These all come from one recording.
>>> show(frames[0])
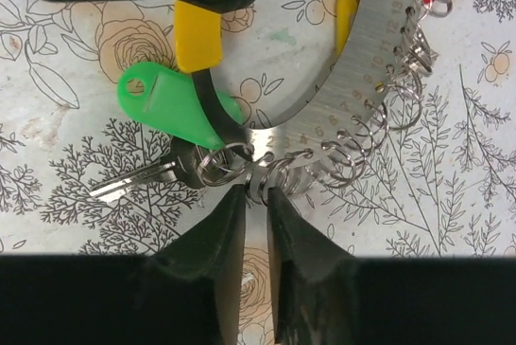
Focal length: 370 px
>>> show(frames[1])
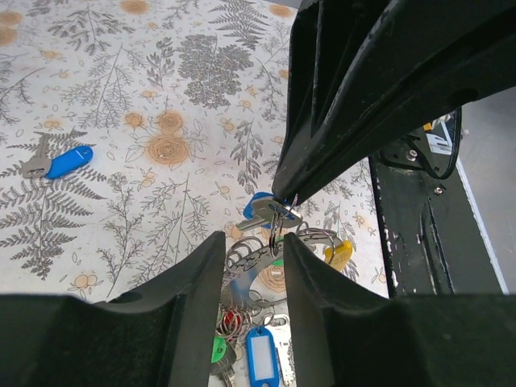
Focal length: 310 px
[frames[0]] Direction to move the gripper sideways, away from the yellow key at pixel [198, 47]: right.
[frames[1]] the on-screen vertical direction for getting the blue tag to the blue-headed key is up
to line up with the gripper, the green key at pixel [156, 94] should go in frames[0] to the right.
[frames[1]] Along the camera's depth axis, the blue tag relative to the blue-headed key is farther.
